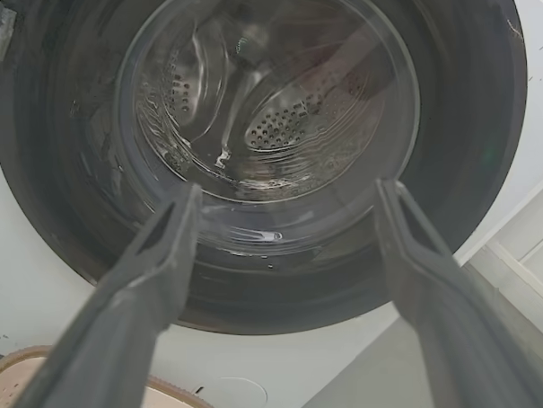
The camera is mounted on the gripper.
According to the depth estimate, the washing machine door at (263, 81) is 45.7 cm from the camera.
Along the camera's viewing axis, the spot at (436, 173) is 44.9 cm out.
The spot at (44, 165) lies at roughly 41.8 cm from the camera.
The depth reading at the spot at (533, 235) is 189.2 cm.
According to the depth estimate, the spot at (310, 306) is 52.0 cm from the camera.
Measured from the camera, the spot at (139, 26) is 38.7 cm away.
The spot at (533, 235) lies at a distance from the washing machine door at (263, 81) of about 186.1 cm.
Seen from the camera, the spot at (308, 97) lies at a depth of 46.8 cm.
